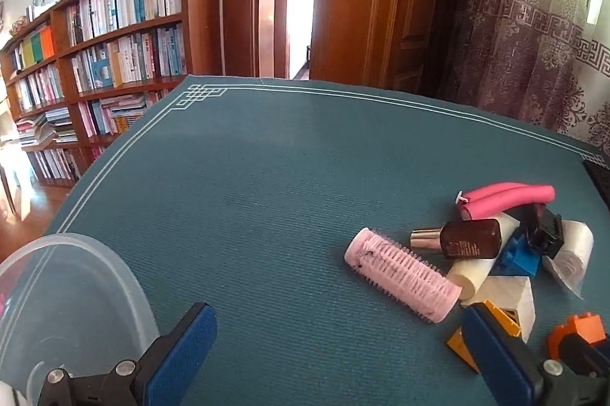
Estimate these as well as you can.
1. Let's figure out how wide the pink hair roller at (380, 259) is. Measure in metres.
0.028 metres.
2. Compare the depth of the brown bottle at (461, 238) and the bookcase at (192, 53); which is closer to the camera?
The brown bottle.
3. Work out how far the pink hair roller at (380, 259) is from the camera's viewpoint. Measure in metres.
0.165 metres.
